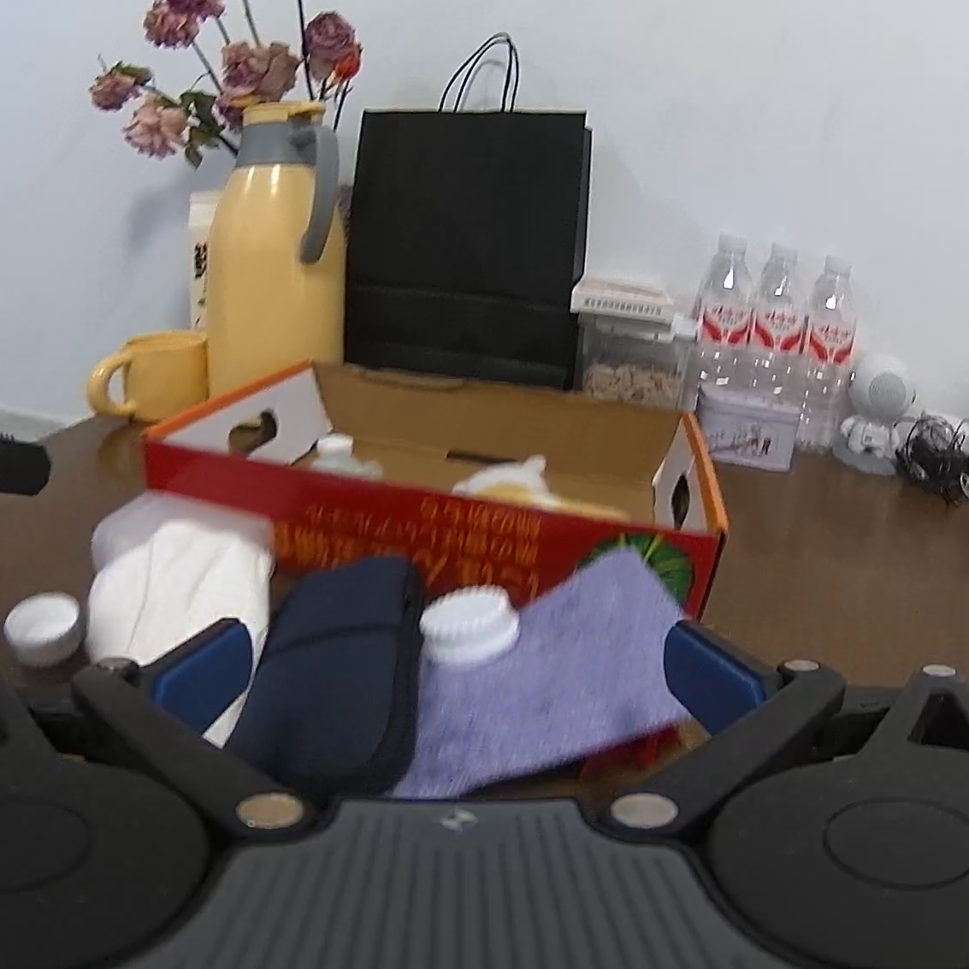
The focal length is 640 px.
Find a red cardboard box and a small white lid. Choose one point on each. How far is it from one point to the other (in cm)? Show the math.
Red cardboard box: at (623, 476), depth: about 50.9 cm
Small white lid: at (466, 627), depth: about 24.7 cm
Offset across the image: about 14.2 cm
Depth offset = 50.9 - 24.7 = 26.2 cm
Straight-line distance = sqrt(offset across the image^2 + depth offset^2) = sqrt(14.2^2 + 26.2^2) = 29.8 cm
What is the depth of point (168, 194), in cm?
81.3
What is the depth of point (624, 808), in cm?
5.7
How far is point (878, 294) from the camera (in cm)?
60.9
